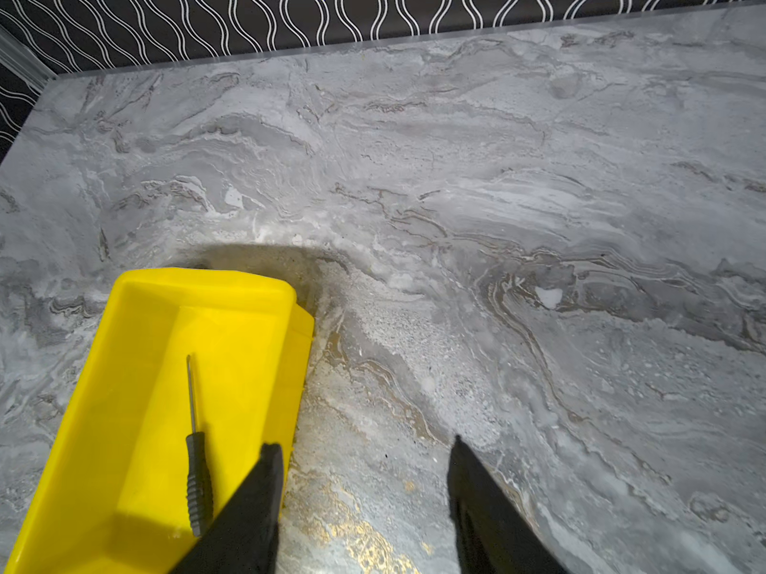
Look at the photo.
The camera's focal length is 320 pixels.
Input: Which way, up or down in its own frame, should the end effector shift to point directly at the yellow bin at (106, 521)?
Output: down
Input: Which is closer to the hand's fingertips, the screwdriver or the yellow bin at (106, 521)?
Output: screwdriver
